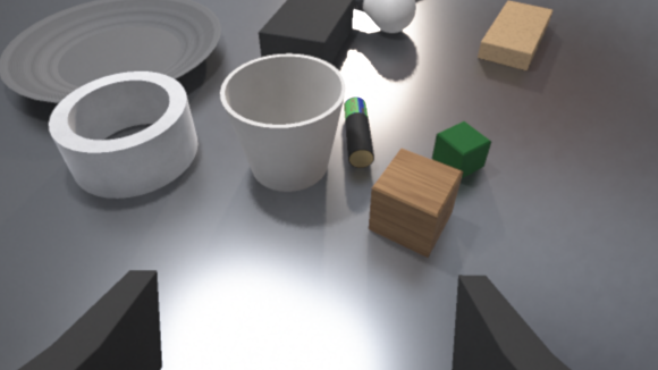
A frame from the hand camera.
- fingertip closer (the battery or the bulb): the battery
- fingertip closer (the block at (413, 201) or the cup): the block
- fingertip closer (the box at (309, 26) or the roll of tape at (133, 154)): the roll of tape
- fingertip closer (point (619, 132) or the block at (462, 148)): the block at (462, 148)
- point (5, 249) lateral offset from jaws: 21.8 cm left
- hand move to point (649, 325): 19.5 cm right, 10.2 cm down, 15.8 cm forward
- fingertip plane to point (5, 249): 20.6 cm
